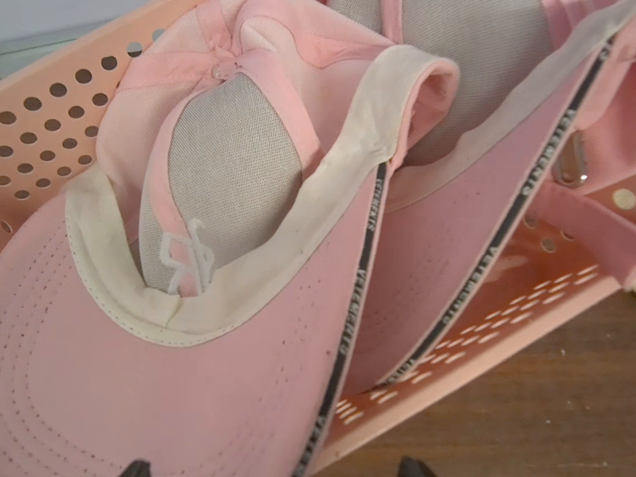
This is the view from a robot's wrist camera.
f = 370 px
[request] From the camera's view, would pushing the brim @ (x=64, y=399) on its left side make it slide toward the pink cap @ (x=174, y=358)?
[reply] yes
[request] If a visual-servo error is the brim @ (x=64, y=399)'s pixel position minus the pink cap @ (x=174, y=358)'s, does the x part of that error point left or right?
[reply] left
